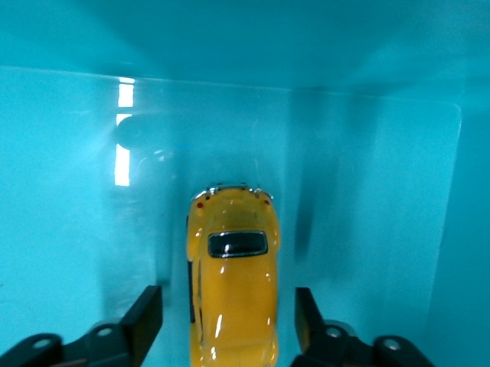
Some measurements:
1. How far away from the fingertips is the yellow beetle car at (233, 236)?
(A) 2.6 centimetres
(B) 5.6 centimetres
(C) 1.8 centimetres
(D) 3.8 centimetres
B
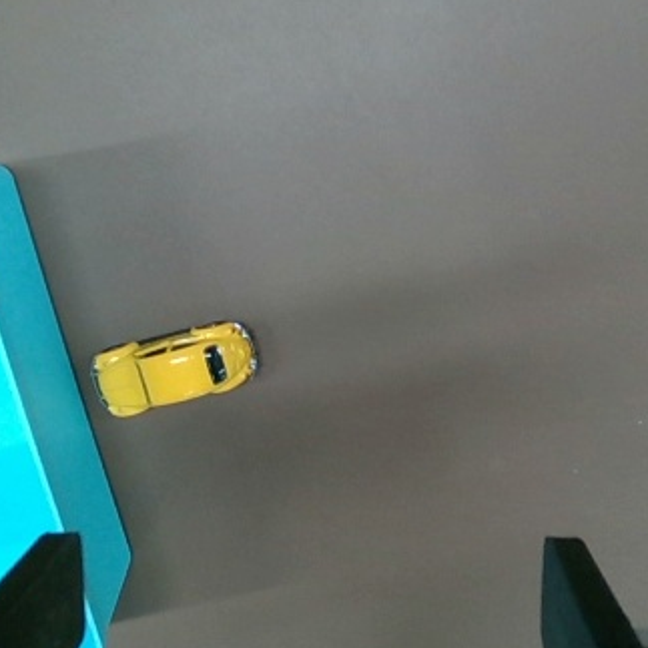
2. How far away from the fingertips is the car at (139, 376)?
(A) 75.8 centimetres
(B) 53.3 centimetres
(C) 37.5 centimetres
C
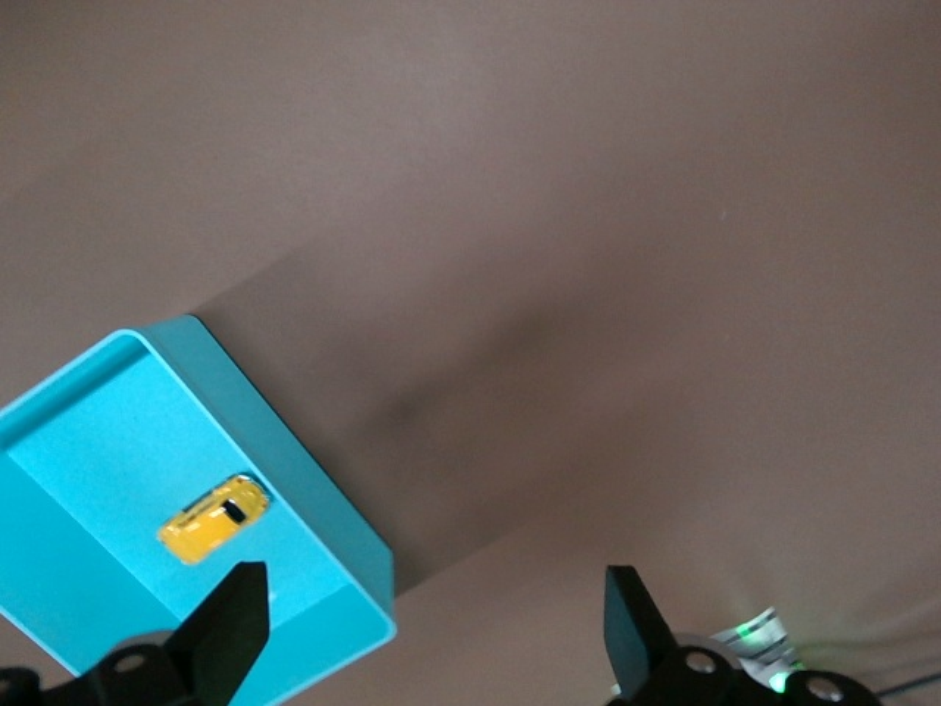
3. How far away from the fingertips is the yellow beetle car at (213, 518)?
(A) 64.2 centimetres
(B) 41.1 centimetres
B
